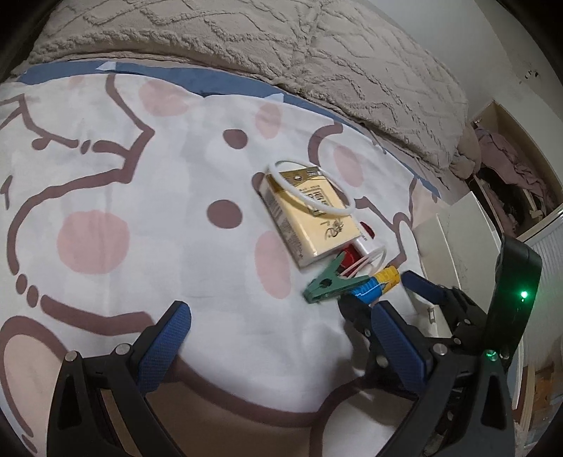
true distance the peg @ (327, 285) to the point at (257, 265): 5.3 centimetres.
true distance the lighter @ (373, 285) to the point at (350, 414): 11.0 centimetres.
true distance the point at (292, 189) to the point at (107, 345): 15.5 centimetres.
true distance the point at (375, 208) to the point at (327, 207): 11.3 centimetres.
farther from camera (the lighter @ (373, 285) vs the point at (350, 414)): The lighter @ (373, 285).
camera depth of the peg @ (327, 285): 15.1 centimetres.
